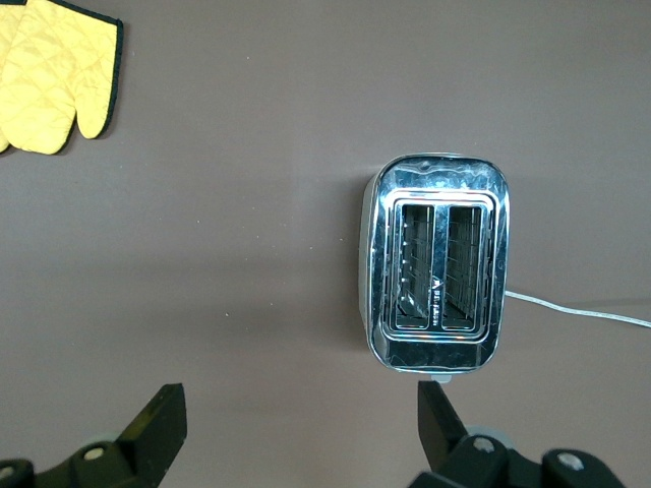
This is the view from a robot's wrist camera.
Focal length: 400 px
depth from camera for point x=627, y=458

about 63.4 centimetres

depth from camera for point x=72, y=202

about 61.7 centimetres

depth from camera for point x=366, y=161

about 60.3 centimetres

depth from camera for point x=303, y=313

about 62.5 centimetres

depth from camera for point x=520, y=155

about 59.7 centimetres

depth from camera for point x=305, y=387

about 63.6 centimetres

